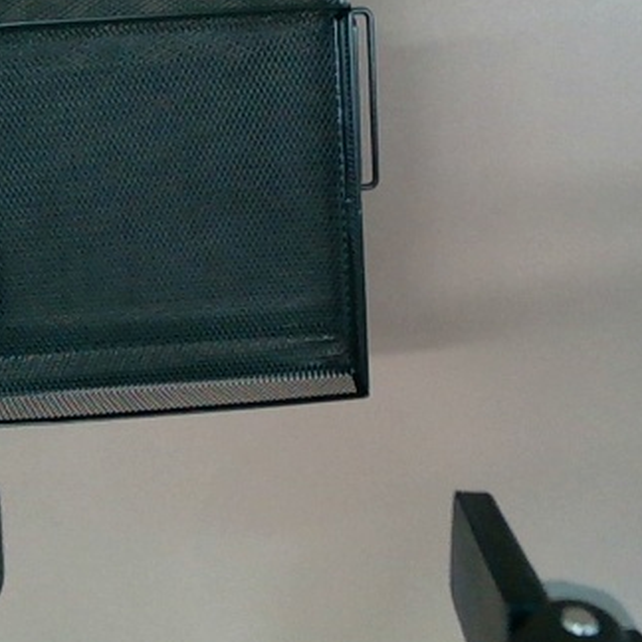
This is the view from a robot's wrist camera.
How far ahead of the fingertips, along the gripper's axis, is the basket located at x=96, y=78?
Around 0.355 m forward.
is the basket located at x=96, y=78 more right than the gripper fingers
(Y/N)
N
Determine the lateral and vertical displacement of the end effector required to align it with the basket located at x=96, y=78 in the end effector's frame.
The gripper should go 0.109 m left and 0.120 m up.
